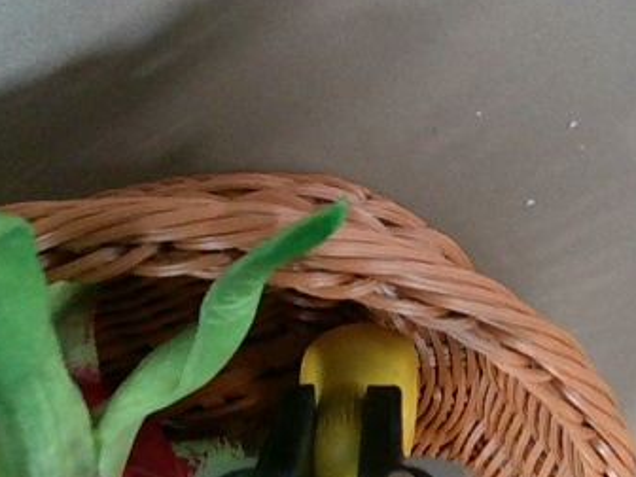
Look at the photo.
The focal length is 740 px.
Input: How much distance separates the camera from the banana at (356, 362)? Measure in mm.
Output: 177 mm
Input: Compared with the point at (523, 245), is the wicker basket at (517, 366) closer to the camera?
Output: Yes
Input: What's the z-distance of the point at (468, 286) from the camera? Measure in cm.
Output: 15.9 cm
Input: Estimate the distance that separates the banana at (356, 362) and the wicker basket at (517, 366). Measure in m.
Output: 0.037 m
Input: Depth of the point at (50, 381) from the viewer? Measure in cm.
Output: 13.6 cm
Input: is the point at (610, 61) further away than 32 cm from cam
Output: No
